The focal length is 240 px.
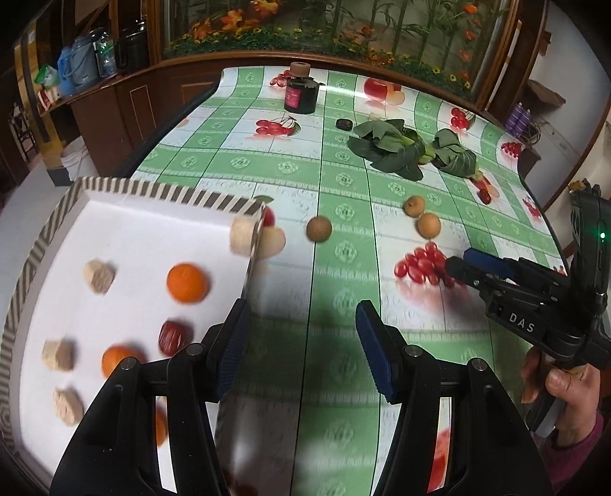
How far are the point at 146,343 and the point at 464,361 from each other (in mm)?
265

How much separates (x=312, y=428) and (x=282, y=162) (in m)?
0.270

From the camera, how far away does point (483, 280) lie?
146 mm

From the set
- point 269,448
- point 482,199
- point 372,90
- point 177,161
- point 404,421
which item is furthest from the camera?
point 372,90

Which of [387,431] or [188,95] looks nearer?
[387,431]

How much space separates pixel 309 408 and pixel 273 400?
25 mm

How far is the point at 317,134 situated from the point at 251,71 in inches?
10.15

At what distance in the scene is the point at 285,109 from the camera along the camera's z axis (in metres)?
0.365

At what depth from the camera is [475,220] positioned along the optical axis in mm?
267

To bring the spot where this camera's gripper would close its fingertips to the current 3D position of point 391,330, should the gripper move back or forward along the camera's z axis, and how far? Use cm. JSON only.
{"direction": "back", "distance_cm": 4.0}

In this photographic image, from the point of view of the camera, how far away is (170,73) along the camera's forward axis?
80.4 cm

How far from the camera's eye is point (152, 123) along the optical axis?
3.298 feet

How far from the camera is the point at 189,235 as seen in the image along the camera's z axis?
0.191 meters

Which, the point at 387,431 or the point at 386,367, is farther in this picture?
the point at 387,431

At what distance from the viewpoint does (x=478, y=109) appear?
0.900 m

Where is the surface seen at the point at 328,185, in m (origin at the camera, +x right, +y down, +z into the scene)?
(0.028, -0.072, 0.257)

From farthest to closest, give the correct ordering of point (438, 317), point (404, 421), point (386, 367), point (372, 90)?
point (372, 90) > point (438, 317) > point (386, 367) > point (404, 421)

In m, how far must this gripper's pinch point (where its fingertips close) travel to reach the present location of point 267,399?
0.071

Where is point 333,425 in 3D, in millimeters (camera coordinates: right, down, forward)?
(21, 121, 127)

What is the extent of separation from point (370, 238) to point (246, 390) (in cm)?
17.2

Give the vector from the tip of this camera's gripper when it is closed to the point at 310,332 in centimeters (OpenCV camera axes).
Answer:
(0.6, 2.6, 3.6)

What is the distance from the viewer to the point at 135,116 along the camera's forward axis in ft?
2.934

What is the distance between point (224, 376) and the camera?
72 mm

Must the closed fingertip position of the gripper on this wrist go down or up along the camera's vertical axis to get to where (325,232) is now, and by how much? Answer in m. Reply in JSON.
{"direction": "up", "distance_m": 0.050}

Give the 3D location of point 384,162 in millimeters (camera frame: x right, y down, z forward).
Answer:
(109, -117, 287)

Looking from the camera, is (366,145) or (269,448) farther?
(366,145)

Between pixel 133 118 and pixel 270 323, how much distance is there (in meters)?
1.400
